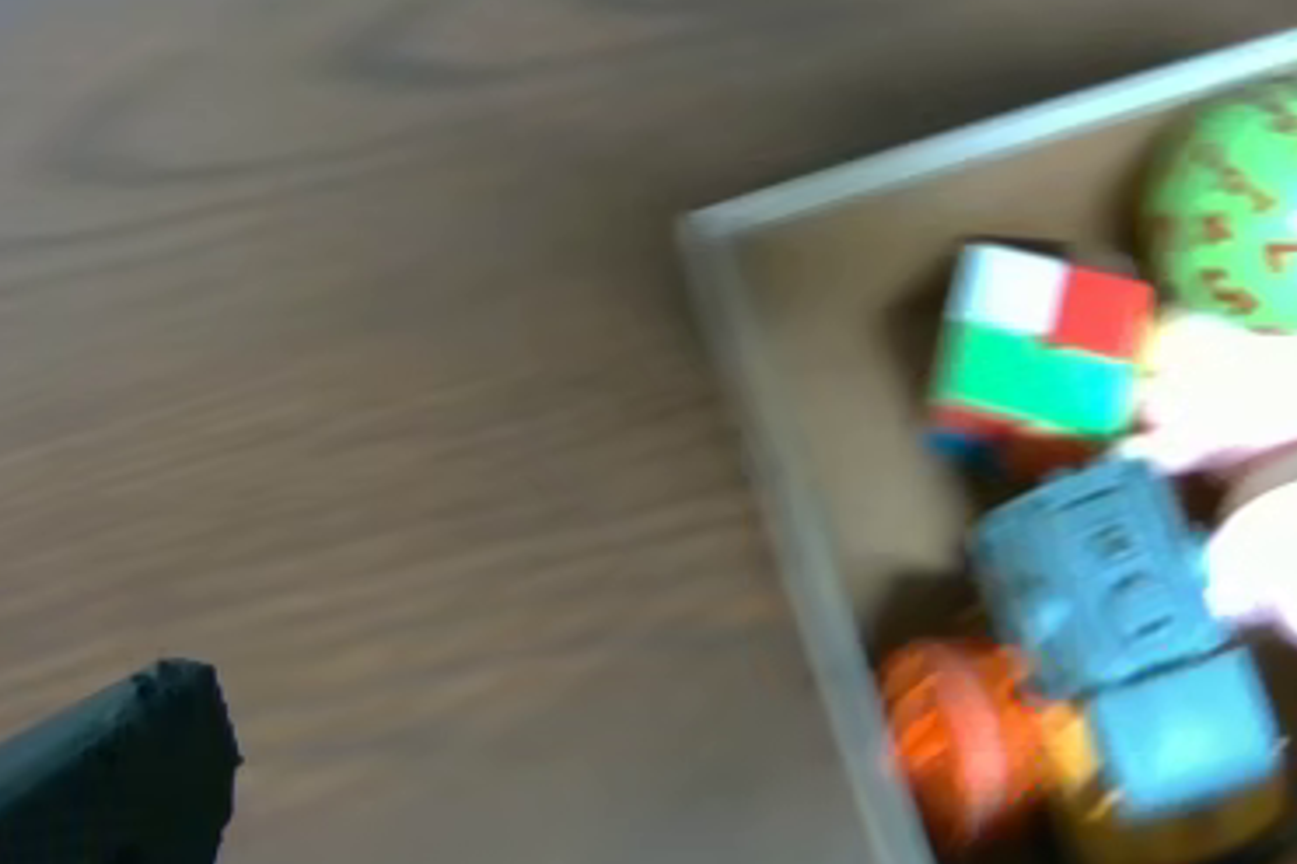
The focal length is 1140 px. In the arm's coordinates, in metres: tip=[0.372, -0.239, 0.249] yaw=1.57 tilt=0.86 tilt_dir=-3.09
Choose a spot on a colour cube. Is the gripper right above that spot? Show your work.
Colour cube: pixel (1033, 404)
Where the gripper would land: (791, 786)
Offset right in the image ≈ 0.067 m
Offset up in the image ≈ 0.095 m
Image right, in the arm's axes = (cos(yaw), sin(yaw)) = (cos(1.57), sin(1.57)) = (0.001, 1.000)
Image up, in the arm's axes = (-sin(yaw), cos(yaw)) = (-1.000, 0.001)
Move = offset right * image right + offset up * image up = 0.067 * (0.001, 1.000) + 0.095 * (-1.000, 0.001) = (-0.095, 0.067) m
Target = tip + move = (0.372, -0.239) + (-0.095, 0.067) = (0.277, -0.172) m
Length of the move = sqrt((-0.095)^2 + 0.067^2) = 0.116 m
Lined up (within 0.02 m)? 0.116 >= 0.02, so no
